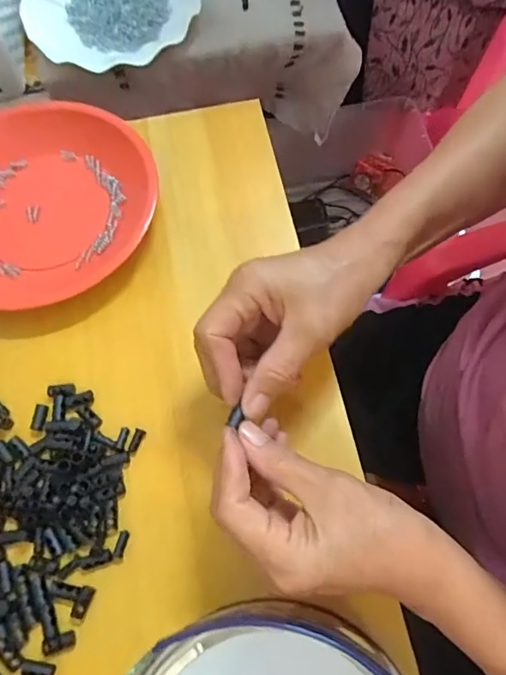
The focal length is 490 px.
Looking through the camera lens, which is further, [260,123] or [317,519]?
[260,123]

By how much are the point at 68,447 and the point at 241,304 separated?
162mm

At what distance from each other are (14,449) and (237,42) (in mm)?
466

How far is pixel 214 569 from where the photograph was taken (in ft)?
1.077

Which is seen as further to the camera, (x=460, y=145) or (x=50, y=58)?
(x=50, y=58)

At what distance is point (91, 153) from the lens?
17.10 inches

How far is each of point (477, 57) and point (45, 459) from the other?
2.233 feet

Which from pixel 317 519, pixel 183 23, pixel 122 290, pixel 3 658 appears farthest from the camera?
pixel 183 23

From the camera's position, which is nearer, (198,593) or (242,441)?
(242,441)

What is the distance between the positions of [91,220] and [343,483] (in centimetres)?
30.0

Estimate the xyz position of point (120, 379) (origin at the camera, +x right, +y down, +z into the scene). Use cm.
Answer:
(-9.7, 3.1, 36.3)

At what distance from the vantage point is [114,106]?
1.870 feet

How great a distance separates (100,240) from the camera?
1.325 ft

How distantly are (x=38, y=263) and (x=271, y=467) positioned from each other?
0.266m

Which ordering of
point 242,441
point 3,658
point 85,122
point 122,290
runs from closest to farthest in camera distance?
point 242,441
point 3,658
point 122,290
point 85,122

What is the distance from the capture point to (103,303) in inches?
15.15

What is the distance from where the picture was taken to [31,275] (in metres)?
0.398

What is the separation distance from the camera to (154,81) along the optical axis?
543 millimetres

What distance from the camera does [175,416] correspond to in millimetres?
355

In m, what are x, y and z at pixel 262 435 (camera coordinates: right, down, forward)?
(0.006, 0.056, 0.282)

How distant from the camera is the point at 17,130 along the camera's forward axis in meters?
0.433

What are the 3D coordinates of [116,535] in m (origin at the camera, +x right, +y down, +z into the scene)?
(-0.090, 0.130, 0.327)

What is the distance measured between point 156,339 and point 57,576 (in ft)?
0.554
